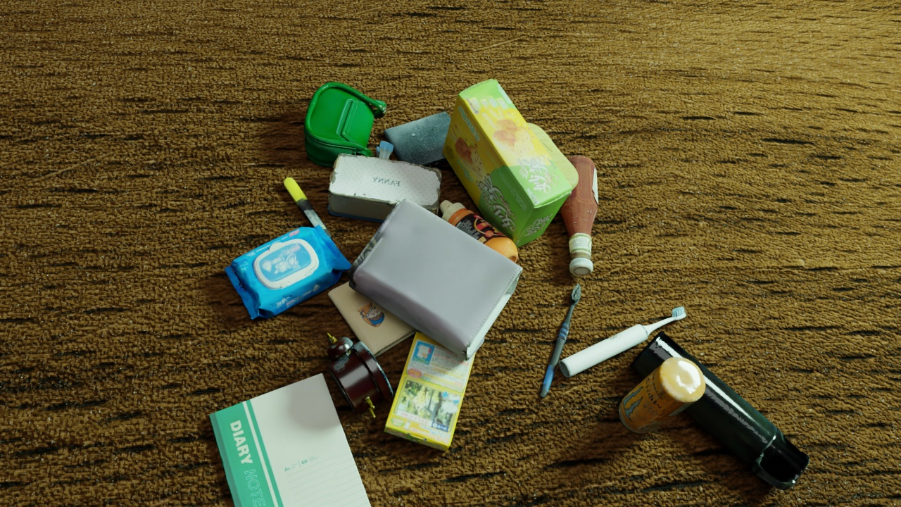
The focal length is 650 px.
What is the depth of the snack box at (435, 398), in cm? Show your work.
Opposite edges: (444, 348), (415, 442)
True size parallel to the image plane ≈ 13.1 cm
Size in the image = √((444 - 415)² + (442 - 348)²) = 98 px
Distance from the camera = focal length × true size / size in the image = 650 × 13.1 / 98 = 86.9 cm
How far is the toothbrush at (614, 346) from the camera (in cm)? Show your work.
Opposite edges: (560, 370), (686, 312)
True size parallel to the image plane ≈ 20.1 cm
Size in the image = √((686 - 560)² + (370 - 312)²) = 139 px
Distance from the camera = focal length × true size / size in the image = 650 × 20.1 / 139 = 94.0 cm
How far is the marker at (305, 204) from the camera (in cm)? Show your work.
Opposite edges: (289, 177), (329, 236)
True size parallel to the image plane ≈ 10.9 cm
Size in the image = √((329 - 289)² + (236 - 177)²) = 71 px
Distance from the camera = focal length × true size / size in the image = 650 × 10.9 / 71 = 99.8 cm
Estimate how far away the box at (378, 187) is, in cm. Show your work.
Opposite edges: (329, 181), (439, 196)
True size parallel to the image plane ≈ 17.1 cm
Size in the image = √((439 - 329)² + (196 - 181)²) = 111 px
Distance from the camera = focal length × true size / size in the image = 650 × 17.1 / 111 = 100.1 cm
